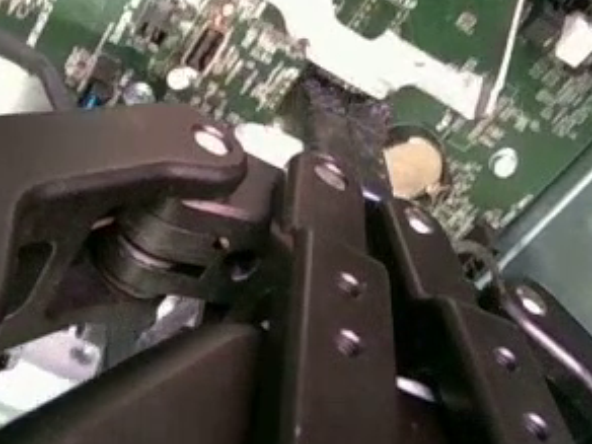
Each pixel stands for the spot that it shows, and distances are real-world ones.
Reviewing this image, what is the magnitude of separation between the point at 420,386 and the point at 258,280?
24mm

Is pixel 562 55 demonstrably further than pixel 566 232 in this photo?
No

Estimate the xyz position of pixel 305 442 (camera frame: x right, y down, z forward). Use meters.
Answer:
(0.001, 0.018, 0.068)

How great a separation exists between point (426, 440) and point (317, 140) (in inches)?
2.53

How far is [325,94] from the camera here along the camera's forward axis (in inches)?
6.20

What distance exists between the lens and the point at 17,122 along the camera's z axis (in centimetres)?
9.4

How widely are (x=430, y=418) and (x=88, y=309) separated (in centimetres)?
4.5

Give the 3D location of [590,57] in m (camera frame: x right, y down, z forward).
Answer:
(0.069, -0.039, 0.190)

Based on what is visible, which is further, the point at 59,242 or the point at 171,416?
the point at 59,242

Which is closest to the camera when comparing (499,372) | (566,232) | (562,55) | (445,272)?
(499,372)

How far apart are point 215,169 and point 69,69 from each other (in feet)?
0.35

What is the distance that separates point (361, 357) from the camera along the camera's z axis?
0.272 ft

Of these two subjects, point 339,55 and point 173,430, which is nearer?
point 173,430

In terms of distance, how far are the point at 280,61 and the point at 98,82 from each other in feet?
0.16

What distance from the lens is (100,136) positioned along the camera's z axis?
0.10 m

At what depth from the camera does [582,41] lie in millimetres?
183

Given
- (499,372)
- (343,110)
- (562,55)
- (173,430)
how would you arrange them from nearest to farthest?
(173,430), (499,372), (343,110), (562,55)

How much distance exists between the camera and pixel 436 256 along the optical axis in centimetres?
12.2

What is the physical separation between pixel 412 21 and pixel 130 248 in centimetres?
11.4

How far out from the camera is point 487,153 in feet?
0.73

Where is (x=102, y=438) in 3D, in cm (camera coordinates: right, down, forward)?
(-1.6, 1.8, 6.7)

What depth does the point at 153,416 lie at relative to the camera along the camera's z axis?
72mm

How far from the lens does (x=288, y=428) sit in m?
0.07
